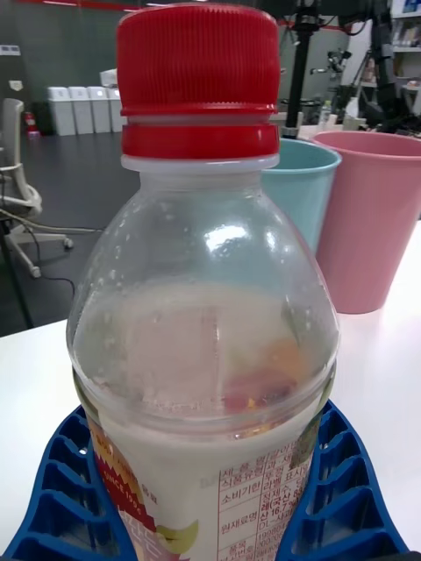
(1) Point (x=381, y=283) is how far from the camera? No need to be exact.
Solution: 47 centimetres
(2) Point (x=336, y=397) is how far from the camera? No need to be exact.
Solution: 37 centimetres
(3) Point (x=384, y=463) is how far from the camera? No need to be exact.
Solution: 30 centimetres
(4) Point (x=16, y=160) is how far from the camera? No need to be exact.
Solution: 184 centimetres
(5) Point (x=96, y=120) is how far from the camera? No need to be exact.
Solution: 571 centimetres
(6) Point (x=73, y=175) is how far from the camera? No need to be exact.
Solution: 396 centimetres
